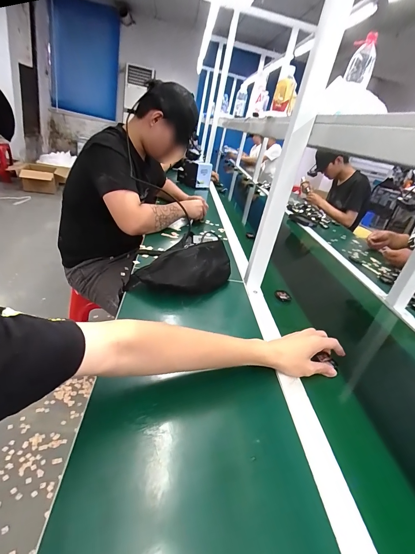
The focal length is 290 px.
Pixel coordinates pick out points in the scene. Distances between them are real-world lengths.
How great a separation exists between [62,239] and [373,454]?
1549 millimetres

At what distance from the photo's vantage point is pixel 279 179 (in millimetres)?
667

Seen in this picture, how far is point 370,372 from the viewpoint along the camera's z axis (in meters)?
1.25

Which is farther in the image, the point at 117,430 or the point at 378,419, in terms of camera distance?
the point at 378,419

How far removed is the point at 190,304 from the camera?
2.187 ft

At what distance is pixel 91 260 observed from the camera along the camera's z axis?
1088mm

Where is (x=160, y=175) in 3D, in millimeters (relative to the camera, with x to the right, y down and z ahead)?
(-195, -425, 1215)

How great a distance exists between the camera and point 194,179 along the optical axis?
5.870 feet

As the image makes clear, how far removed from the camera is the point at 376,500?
1.17 metres

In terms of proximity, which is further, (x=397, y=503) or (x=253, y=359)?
(x=397, y=503)

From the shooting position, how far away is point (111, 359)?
14.24 inches

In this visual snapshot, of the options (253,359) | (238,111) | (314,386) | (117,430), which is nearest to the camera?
(117,430)

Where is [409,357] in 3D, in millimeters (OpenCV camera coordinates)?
(809, 324, 1168)

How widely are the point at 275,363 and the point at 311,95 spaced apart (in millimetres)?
540

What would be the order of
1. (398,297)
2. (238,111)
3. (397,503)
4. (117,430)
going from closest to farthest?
(117,430) < (398,297) < (397,503) < (238,111)

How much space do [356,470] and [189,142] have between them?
5.033 ft

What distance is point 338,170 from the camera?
80.19 inches

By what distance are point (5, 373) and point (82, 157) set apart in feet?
2.99

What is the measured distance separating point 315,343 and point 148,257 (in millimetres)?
518

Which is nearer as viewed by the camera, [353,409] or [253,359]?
[253,359]

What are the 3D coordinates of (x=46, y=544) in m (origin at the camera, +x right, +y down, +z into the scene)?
(-0.148, 0.247, 0.268)

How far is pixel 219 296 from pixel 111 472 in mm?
450

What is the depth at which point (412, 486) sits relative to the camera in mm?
1121
